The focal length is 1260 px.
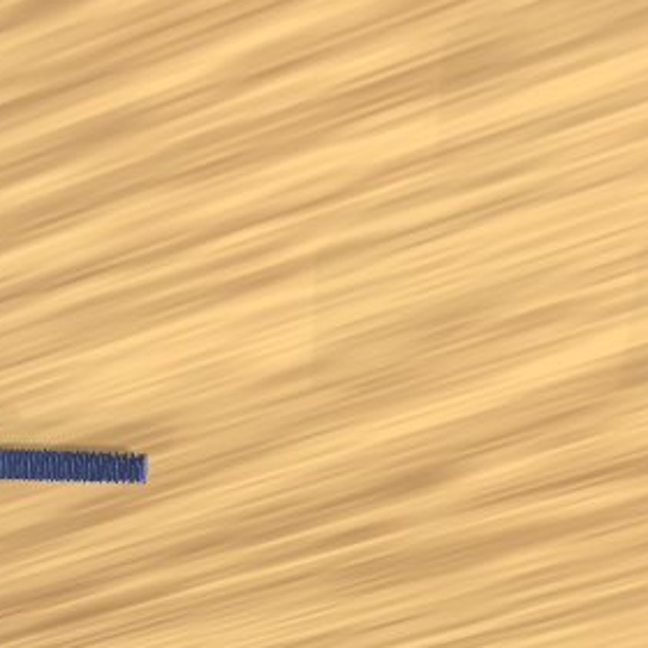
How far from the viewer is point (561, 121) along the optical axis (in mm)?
172

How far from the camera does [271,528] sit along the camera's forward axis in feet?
0.649

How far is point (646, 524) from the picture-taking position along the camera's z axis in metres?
0.202

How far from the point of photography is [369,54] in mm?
167

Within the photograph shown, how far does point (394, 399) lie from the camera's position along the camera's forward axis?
0.189m
